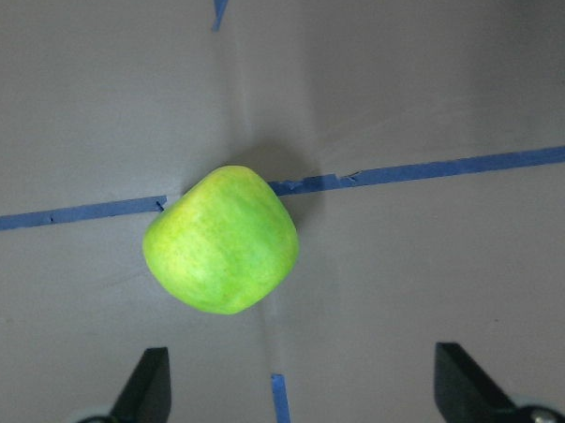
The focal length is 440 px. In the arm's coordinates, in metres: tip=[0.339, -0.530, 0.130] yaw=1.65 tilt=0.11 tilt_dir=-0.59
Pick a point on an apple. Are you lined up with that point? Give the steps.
Apple: pixel (220, 239)
Spot straight below the gripper: (298, 247)
Offset right in the picture ≈ -0.039 m
Offset up in the picture ≈ 0.026 m
Picture right, in the arm's axes = (cos(yaw), sin(yaw)) = (cos(1.65), sin(1.65)) = (-0.079, 0.997)
Picture up, in the arm's axes = (-sin(yaw), cos(yaw)) = (-0.997, -0.079)
Move = offset right · picture right + offset up · picture up = -0.039 · (-0.079, 0.997) + 0.026 · (-0.997, -0.079) = (-0.023, -0.041) m
Goal = tip + move = (0.339, -0.530) + (-0.023, -0.041) = (0.316, -0.571) m
Distance to move = √((-0.023)² + (-0.041)²) = 0.047 m
Lined up (within 0.02 m)? 0.047 ≥ 0.02, so no
